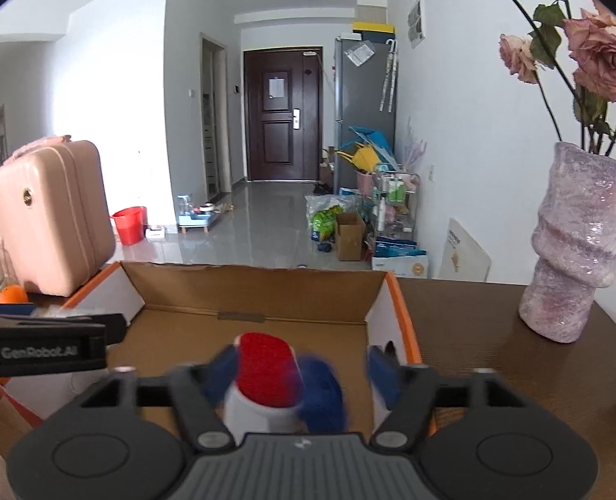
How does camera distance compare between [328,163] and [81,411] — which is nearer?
[81,411]

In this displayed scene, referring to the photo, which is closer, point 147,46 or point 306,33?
point 147,46

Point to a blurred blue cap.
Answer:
(323,389)

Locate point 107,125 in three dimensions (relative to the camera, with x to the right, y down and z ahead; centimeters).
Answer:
(-188.3, -124.6, 224.0)

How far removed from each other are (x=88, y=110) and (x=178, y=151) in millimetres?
1129

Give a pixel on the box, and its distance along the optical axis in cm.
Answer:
(261, 274), 31.8 cm

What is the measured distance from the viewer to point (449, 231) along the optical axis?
124.6 centimetres

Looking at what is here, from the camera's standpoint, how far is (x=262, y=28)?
3587 mm

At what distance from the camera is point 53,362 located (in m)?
0.08

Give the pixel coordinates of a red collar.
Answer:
(266, 376)

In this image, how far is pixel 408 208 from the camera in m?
1.79

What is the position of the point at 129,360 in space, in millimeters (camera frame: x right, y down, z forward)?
(-193, 114, 268)

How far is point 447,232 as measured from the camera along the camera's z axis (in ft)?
4.12

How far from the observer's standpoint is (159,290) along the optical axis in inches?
13.42

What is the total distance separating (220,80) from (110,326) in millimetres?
4073

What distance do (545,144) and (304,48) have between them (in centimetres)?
421.8

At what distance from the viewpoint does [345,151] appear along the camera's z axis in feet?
8.62

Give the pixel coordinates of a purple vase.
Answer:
(571, 246)

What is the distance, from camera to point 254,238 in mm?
2606

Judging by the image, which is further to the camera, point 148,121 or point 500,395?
point 148,121

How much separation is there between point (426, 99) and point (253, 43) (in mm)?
3386
